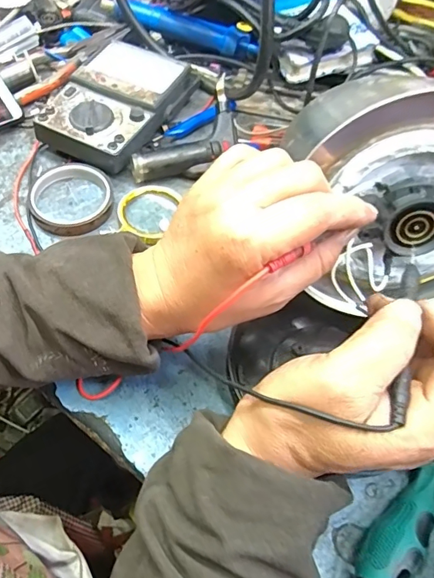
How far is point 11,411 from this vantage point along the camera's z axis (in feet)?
3.601

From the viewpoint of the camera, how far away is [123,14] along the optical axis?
59.7cm

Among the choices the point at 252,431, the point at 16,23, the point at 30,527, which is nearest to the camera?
the point at 252,431

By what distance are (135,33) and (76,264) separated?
434 mm

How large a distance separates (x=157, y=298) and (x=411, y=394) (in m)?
0.145

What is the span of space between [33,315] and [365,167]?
235 mm

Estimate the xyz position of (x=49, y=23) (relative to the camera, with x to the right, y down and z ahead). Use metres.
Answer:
(-0.233, -0.363, 0.605)

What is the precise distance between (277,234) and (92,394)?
196mm

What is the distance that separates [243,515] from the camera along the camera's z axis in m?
0.261

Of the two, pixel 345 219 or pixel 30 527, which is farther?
pixel 30 527

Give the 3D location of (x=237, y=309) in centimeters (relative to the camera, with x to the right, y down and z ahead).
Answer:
(0.7, 1.3, 29.2)

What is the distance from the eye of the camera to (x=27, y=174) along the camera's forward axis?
1.597ft

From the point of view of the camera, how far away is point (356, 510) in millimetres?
355

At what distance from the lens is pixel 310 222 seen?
27.0 centimetres

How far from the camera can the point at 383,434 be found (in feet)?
0.841

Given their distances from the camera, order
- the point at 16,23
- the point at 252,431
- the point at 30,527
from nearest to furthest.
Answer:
1. the point at 252,431
2. the point at 30,527
3. the point at 16,23

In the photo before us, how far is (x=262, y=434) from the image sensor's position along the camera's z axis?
0.902ft

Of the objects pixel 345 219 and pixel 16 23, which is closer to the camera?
pixel 345 219

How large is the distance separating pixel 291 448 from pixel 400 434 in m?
0.052

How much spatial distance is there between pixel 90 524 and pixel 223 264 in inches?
18.41

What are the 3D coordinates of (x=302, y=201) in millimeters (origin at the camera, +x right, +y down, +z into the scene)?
(40, -47, 274)

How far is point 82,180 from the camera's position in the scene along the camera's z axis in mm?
491
